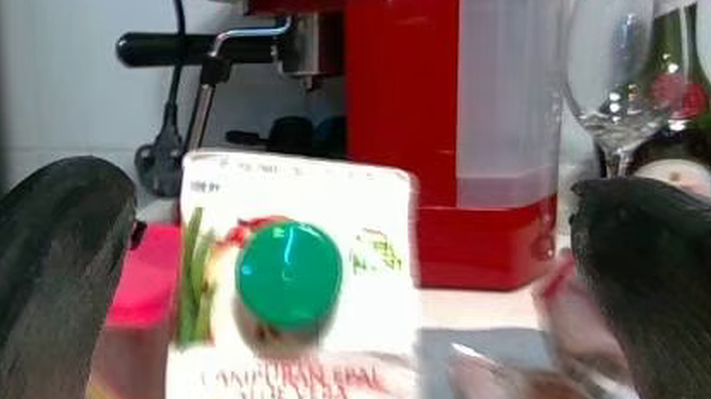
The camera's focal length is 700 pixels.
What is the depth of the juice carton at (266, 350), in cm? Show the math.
True span ≈ 6.7 cm
Edges: (168, 350), (415, 350)
Span in the image = 415 − 168 = 247 px
Depth = focal length × true span / span in the image = 700 × 6.7 / 247 = 19.0 cm
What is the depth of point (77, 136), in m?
0.696
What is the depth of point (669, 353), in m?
0.079
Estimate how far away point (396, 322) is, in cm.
19.0
